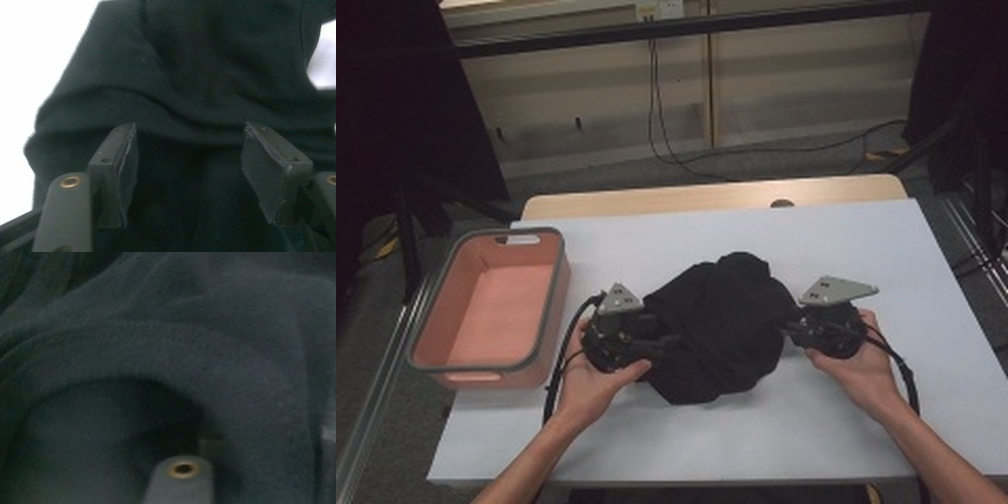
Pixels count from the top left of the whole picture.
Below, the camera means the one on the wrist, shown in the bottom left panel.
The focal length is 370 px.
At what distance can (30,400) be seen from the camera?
0.307 feet

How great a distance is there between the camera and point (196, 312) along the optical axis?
83mm

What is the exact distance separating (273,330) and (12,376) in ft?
0.20

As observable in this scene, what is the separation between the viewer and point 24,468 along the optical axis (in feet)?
0.33

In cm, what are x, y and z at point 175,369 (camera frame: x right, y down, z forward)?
(0.2, -0.2, 8.0)

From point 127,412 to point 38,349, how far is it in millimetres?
25

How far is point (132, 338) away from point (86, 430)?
27 millimetres

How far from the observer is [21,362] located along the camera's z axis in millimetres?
93

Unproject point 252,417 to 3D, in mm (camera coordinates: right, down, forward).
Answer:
(17, 8, 74)

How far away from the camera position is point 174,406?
9.0cm

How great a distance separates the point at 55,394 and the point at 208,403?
0.123 ft

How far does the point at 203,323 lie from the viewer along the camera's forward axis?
8.2cm

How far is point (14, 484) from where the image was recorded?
10.1 cm

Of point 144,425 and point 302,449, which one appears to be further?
point 144,425

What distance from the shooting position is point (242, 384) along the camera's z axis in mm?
76
